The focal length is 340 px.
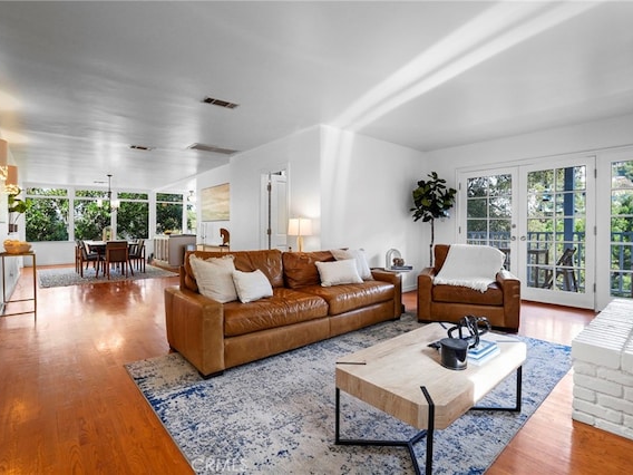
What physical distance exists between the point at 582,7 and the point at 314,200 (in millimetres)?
3334

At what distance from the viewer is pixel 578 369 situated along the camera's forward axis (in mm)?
1999

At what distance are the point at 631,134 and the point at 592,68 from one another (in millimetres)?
1838

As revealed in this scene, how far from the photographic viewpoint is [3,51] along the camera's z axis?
2.78 meters

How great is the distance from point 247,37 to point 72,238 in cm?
1060

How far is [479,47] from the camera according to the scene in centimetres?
267

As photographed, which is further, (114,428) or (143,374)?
(143,374)

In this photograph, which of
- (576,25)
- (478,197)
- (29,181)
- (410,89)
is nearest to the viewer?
(576,25)

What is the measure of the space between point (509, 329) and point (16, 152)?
8371 mm

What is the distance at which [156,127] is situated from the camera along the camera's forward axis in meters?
4.86

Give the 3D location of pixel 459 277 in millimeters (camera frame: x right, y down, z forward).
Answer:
(1641, 453, 3897)

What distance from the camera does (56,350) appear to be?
3.10m

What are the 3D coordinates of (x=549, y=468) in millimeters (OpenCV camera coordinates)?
(1088, 1077, 1578)

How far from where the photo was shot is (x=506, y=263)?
5.33m

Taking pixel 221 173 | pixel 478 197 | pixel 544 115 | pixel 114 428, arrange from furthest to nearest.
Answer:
pixel 221 173, pixel 478 197, pixel 544 115, pixel 114 428

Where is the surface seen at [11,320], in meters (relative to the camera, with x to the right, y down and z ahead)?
(-3.57, 0.97, 4.08)

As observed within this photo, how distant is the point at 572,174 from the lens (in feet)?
15.4

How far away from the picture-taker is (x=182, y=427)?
1902 millimetres

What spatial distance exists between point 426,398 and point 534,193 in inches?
187

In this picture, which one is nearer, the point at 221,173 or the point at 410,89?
the point at 410,89

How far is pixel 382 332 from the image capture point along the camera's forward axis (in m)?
3.55

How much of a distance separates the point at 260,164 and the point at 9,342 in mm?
4049

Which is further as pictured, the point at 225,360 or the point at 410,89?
the point at 410,89
